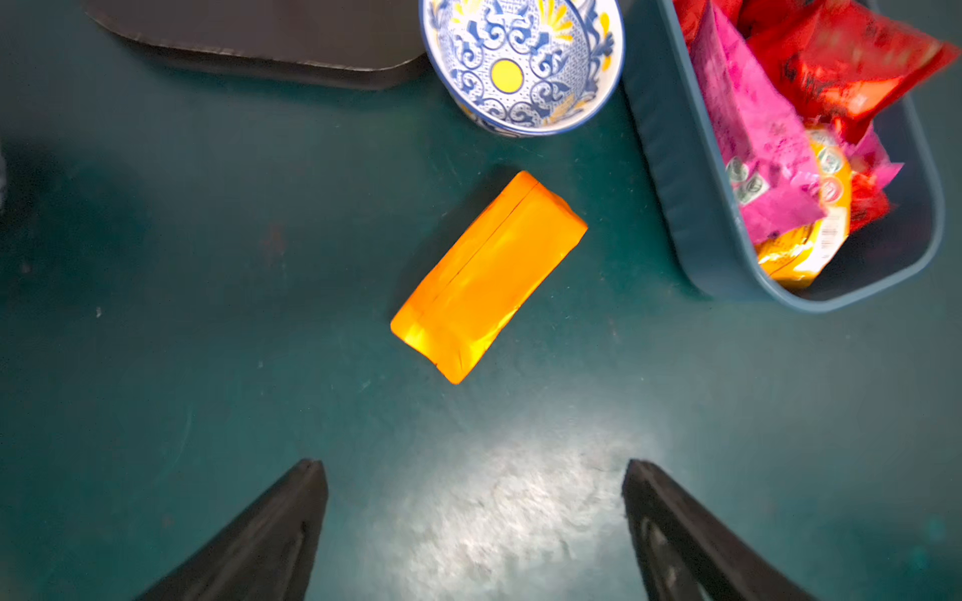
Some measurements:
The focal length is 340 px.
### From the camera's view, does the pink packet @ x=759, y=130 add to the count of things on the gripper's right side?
yes

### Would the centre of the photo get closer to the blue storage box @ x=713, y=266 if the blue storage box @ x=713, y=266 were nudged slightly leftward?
yes

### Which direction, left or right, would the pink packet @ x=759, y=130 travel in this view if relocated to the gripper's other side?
left

